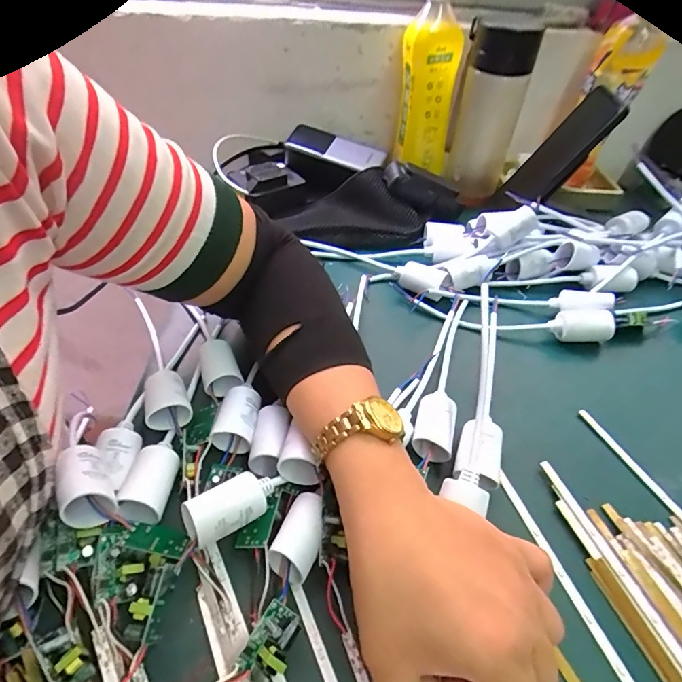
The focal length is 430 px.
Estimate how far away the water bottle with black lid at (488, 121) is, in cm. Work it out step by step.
Edge pixels: (515, 14), (462, 202)
Actual size ≈ 23.3 cm
Size in pixels = √((515 - 462)² + (202 - 14)²) = 195 px
Depth = focal length × actual size / size in pixels = 430 × 23.3 / 195 = 51.4 cm
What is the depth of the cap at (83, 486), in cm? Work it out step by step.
Edge pixels: (85, 444), (85, 529)
Actual size ≈ 4.9 cm
Size in pixels = 529 - 444 = 85 px
Depth = focal length × actual size / size in pixels = 430 × 4.9 / 85 = 24.8 cm
